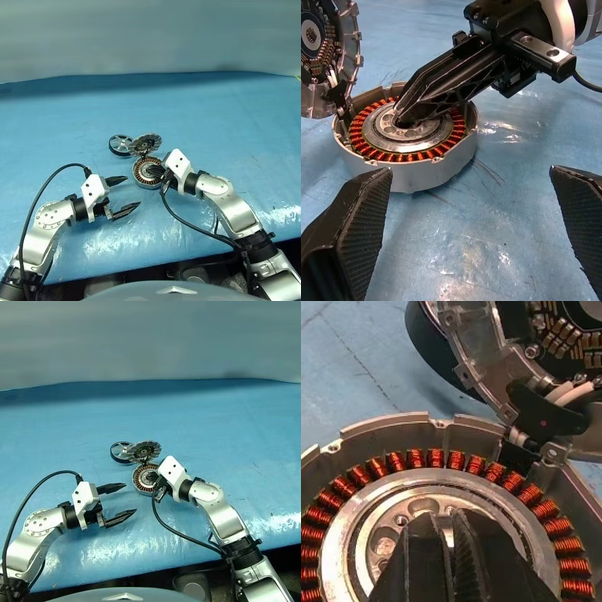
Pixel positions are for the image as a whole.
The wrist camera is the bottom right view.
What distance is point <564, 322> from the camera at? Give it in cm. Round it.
approximately 10 cm
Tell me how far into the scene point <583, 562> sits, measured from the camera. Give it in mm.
approximately 104 mm
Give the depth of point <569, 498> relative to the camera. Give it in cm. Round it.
approximately 11 cm
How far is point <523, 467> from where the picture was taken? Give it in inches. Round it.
approximately 5 in
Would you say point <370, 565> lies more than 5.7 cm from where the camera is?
yes
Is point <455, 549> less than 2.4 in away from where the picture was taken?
no
